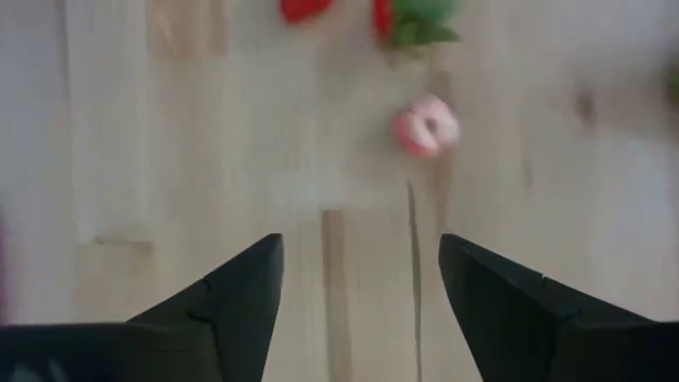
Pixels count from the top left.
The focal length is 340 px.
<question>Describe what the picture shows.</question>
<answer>A blurry view down at a light wooden surface shows a small pink and white object, with red and green items at the top edge and two dark gripper fingers at the bottom.</answer>
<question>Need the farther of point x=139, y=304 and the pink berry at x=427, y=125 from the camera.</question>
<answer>point x=139, y=304</answer>
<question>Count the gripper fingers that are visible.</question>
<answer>Two fingers</answer>
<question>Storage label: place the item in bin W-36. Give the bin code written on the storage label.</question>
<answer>W-36</answer>
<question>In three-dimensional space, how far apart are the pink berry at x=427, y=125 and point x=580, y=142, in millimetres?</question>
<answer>approx. 79 millimetres</answer>
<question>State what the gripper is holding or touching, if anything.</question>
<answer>The gripper isn't holding or touching anything.</answer>
